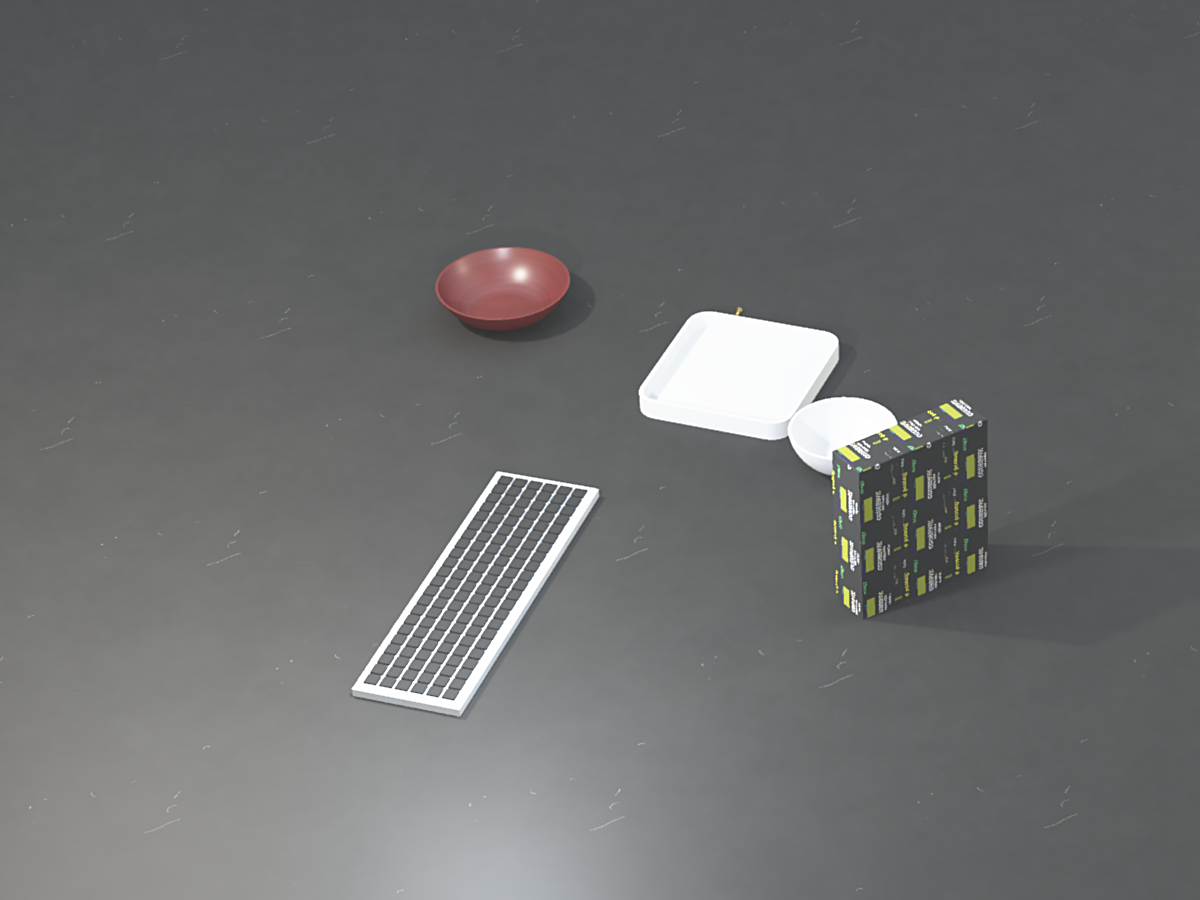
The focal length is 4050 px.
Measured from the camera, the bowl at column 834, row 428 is 4.87 metres away.
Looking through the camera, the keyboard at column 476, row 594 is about 4.64 metres away.
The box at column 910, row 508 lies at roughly 4.54 metres from the camera.
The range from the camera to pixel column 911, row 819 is 4.30 metres.
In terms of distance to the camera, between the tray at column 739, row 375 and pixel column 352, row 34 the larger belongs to pixel column 352, row 34.
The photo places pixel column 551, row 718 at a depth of 4.48 metres.
